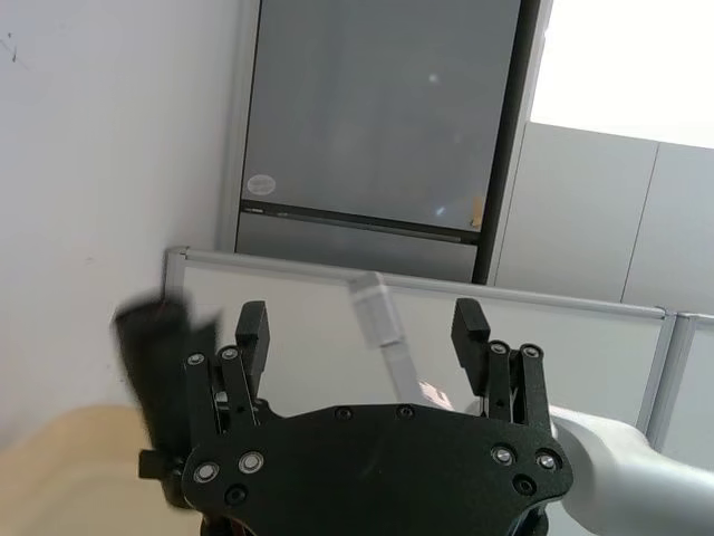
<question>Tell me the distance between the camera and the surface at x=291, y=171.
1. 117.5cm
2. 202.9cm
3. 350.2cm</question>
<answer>1</answer>
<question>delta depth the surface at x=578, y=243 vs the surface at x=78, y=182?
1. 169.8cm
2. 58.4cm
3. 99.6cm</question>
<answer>2</answer>
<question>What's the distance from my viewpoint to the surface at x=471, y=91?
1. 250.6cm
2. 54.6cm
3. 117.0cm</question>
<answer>3</answer>
